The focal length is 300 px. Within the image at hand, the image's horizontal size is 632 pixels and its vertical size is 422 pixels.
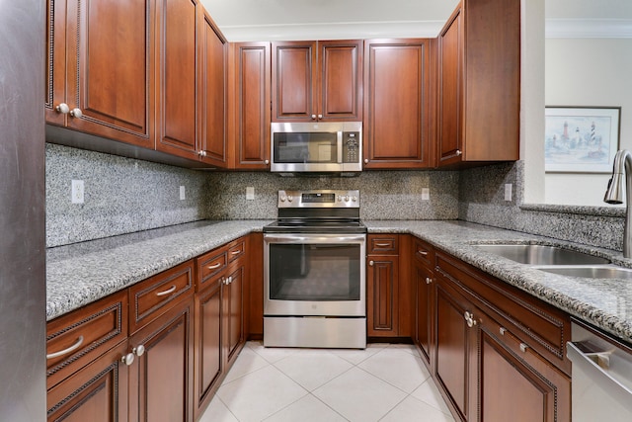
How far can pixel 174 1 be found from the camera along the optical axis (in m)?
1.60

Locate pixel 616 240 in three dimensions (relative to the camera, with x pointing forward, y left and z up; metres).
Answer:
(1.21, -1.22, -0.12)

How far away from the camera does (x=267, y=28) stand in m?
2.75

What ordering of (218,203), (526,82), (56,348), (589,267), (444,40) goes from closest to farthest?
1. (56,348)
2. (589,267)
3. (526,82)
4. (444,40)
5. (218,203)

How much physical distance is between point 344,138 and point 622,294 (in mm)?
1904

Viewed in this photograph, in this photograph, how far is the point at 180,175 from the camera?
2.31m

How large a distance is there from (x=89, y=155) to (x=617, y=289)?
203 centimetres

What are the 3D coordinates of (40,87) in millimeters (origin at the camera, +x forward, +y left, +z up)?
(495, 456, 205)

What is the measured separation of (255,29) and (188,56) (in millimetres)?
1272

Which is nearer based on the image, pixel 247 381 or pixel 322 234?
pixel 247 381

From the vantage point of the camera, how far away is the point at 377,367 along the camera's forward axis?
197 cm

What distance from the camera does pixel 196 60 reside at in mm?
1870

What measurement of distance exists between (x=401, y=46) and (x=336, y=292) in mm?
1976

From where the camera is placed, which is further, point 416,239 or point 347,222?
point 347,222

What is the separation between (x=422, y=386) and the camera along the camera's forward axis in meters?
1.76

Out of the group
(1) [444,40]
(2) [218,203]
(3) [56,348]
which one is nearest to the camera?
(3) [56,348]

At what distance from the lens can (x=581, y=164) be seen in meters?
2.69

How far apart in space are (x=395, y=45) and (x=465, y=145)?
108cm

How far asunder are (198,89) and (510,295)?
1.98 meters

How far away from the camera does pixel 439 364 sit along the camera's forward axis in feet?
5.35

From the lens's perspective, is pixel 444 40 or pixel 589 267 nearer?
pixel 589 267

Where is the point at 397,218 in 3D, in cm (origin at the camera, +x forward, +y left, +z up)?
(271, -74, -7)

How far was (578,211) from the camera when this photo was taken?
138 cm
